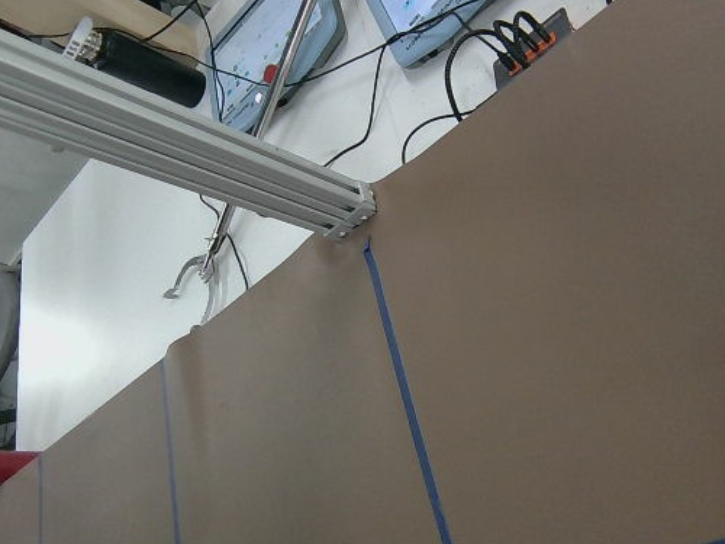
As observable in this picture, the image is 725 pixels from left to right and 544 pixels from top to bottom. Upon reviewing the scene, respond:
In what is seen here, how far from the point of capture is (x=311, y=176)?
2.034ft

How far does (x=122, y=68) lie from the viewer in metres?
1.141

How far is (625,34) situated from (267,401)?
0.508 m

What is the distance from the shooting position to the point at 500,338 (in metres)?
0.547

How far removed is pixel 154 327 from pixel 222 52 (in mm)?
484

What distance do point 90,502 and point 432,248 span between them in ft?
2.277

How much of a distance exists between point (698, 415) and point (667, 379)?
0.030 m

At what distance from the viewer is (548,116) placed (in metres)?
0.556

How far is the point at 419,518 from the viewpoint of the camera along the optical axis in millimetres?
567

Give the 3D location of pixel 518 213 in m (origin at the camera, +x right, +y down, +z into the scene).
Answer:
(0.131, -0.049, 0.558)

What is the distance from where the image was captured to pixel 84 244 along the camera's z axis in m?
1.459

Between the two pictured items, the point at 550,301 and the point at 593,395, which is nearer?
the point at 593,395

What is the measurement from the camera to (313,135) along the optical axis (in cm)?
96.3

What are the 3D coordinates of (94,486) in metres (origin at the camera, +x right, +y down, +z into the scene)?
(-0.389, 0.313, 0.990)

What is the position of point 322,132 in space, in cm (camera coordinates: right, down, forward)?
(-5.6, -19.7, 95.1)

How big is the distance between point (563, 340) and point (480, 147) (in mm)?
196

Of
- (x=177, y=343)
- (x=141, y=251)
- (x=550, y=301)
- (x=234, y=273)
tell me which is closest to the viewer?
(x=550, y=301)

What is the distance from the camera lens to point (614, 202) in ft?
1.639

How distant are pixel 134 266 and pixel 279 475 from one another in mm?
701

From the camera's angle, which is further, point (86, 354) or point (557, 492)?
point (86, 354)

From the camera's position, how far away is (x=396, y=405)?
611 mm

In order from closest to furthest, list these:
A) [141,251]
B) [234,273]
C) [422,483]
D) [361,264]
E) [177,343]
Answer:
[422,483] < [361,264] < [177,343] < [234,273] < [141,251]

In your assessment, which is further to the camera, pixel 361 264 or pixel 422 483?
pixel 361 264
